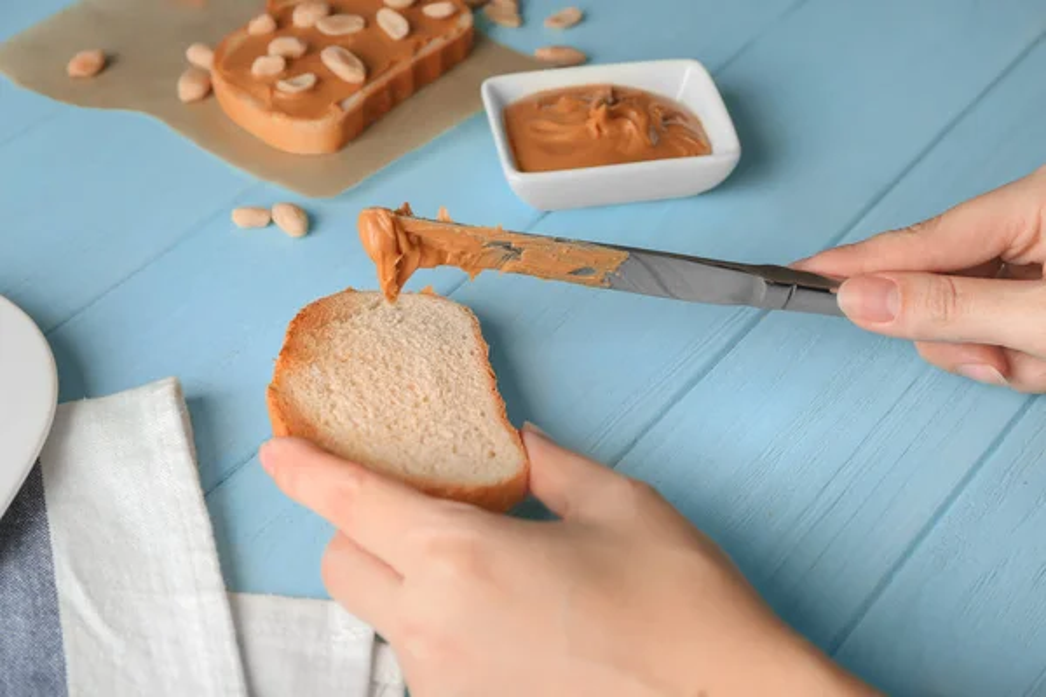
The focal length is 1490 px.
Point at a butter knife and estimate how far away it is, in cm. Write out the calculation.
Location: (621, 269)
Edge pixels: (401, 230), (837, 304)
Span in pixels = √((837 - 401)² + (304 - 230)²) = 442 px
Real span ≈ 14.4 cm
Distance = focal length × real span / span in pixels = 1490 × 14.4 / 442 = 48.5 cm
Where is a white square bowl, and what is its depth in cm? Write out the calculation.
Location: (619, 175)
Edge pixels: (494, 140), (736, 135)
Span in pixels = √((736 - 494)² + (140 - 135)²) = 242 px
Real span ≈ 9.3 cm
Distance = focal length × real span / span in pixels = 1490 × 9.3 / 242 = 57.3 cm
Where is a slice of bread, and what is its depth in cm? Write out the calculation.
Location: (400, 394)
Edge pixels: (288, 328), (525, 471)
Span in pixels = √((525 - 288)² + (471 - 328)²) = 277 px
Real span ≈ 9.2 cm
Distance = focal length × real span / span in pixels = 1490 × 9.2 / 277 = 49.5 cm
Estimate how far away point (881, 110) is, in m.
0.634
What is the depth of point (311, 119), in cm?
58.0
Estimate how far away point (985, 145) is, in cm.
61.9
